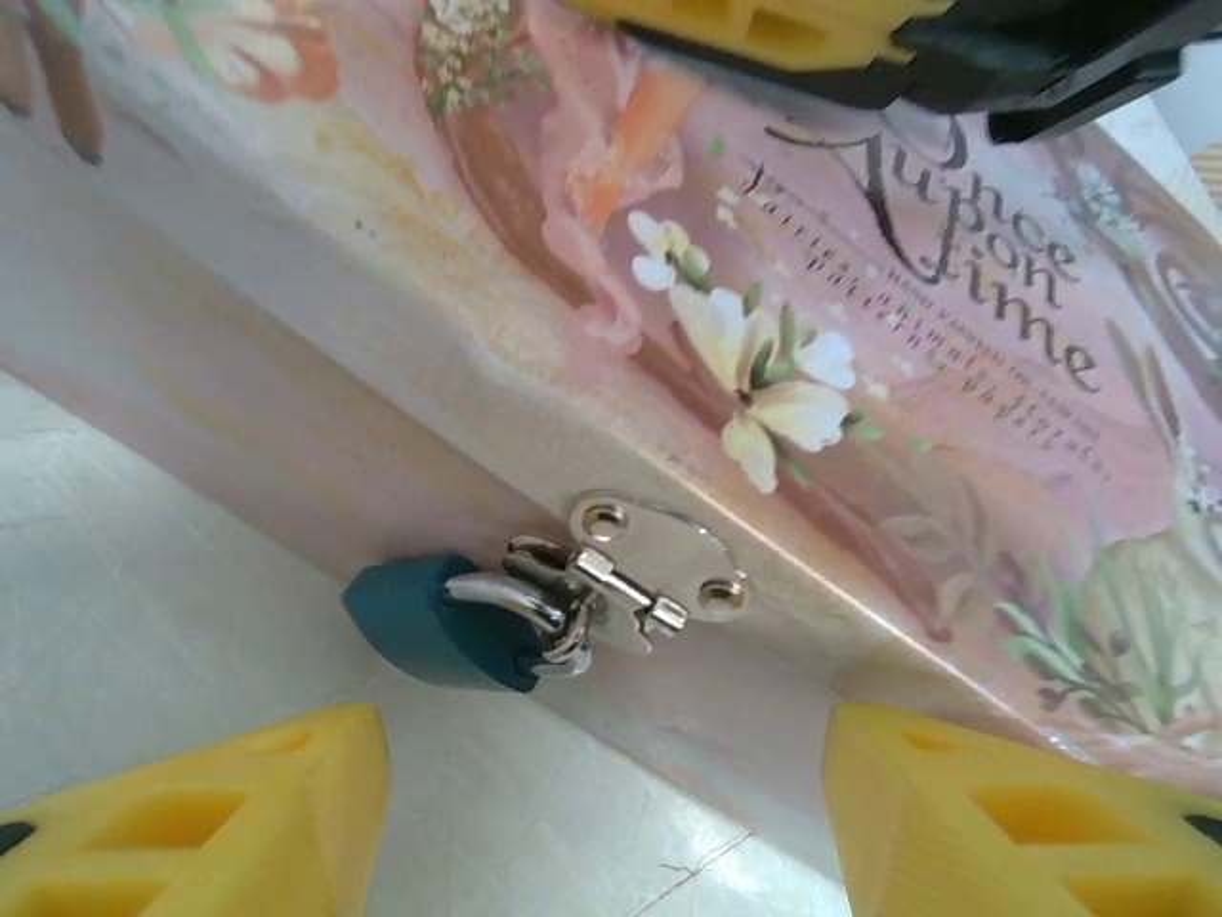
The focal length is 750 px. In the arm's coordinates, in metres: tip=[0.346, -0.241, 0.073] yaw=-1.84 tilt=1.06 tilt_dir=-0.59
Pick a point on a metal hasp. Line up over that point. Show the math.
Metal hasp: at (659, 564)
Where the gripper would land: (455, 789)
Error right in the picture: about -0.004 m
Error up in the picture: about 0.017 m
Picture right, in the arm's axes = (cos(yaw), sin(yaw)) = (cos(-1.84), sin(-1.84)) = (-0.266, -0.964)
Picture up, in the arm's axes = (-sin(yaw), cos(yaw)) = (0.964, -0.266)
Move = error right * picture right + error up * picture up = -0.004 * (-0.266, -0.964) + 0.017 * (0.964, -0.266) = (0.017, -0.001) m
Goal = tip + move = (0.346, -0.241) + (0.017, -0.001) = (0.363, -0.242) m
Distance to move = sqrt(0.017^2 + (-0.001)^2) = 0.017 m
Lined up already (within 0.02 m)? 0.017 < 0.02, so yes
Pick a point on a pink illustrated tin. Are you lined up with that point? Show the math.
Pink illustrated tin: at (917, 383)
Where the gripper would land: (455, 789)
Error right in the picture: about 0.030 m
Error up in the picture: about 0.045 m
Picture right, in the arm's axes = (cos(yaw), sin(yaw)) = (cos(-1.84), sin(-1.84)) = (-0.266, -0.964)
Picture up, in the arm's axes = (-sin(yaw), cos(yaw)) = (0.964, -0.266)
Move = error right * picture right + error up * picture up = 0.030 * (-0.266, -0.964) + 0.045 * (0.964, -0.266) = (0.035, -0.041) m
Goal = tip + move = (0.346, -0.241) + (0.035, -0.041) = (0.381, -0.282) m
Distance to move = sqrt(0.035^2 + (-0.041)^2) = 0.054 m
Lined up (within 0.02 m)? 0.054 >= 0.02, so no
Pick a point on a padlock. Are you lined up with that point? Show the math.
Padlock: at (430, 621)
Where the gripper would land: (455, 789)
Error right in the picture: about -0.019 m
Error up in the picture: about 0.017 m
Picture right, in the arm's axes = (cos(yaw), sin(yaw)) = (cos(-1.84), sin(-1.84)) = (-0.266, -0.964)
Picture up, in the arm's axes = (-sin(yaw), cos(yaw)) = (0.964, -0.266)
Move = error right * picture right + error up * picture up = -0.019 * (-0.266, -0.964) + 0.017 * (0.964, -0.266) = (0.021, 0.014) m
Goal = tip + move = (0.346, -0.241) + (0.021, 0.014) = (0.367, -0.227) m
Distance to move = sqrt(0.021^2 + 0.014^2) = 0.025 m
Lined up (within 0.02 m)? 0.025 >= 0.02, so no
